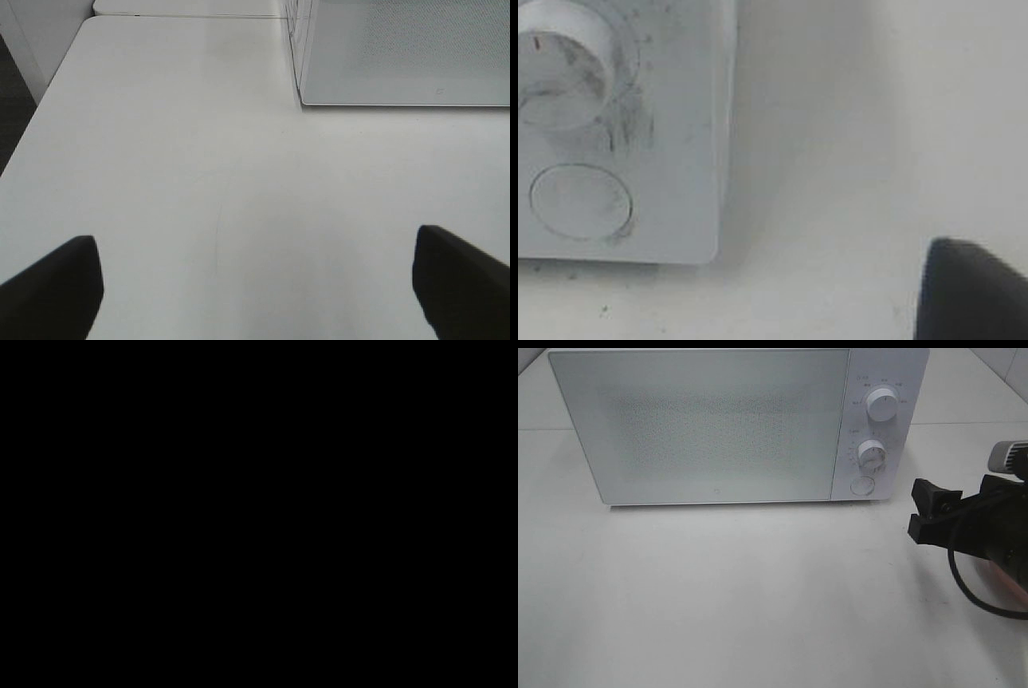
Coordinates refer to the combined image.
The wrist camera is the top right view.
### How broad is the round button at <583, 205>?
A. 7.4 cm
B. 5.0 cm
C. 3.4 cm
C

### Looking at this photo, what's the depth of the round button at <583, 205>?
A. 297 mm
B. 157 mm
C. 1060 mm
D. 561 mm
A

